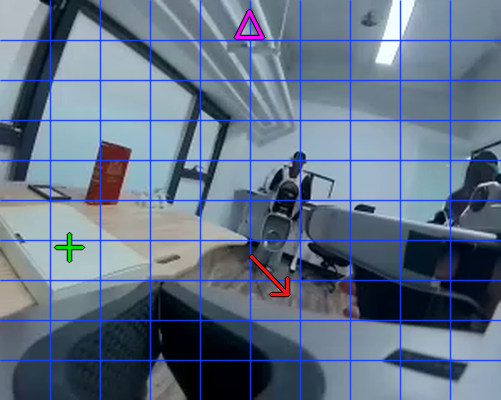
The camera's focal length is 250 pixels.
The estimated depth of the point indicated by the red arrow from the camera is 2.78 m.
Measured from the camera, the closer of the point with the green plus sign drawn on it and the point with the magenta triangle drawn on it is the point with the green plus sign drawn on it.
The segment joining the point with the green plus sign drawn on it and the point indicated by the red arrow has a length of 2.65 m.
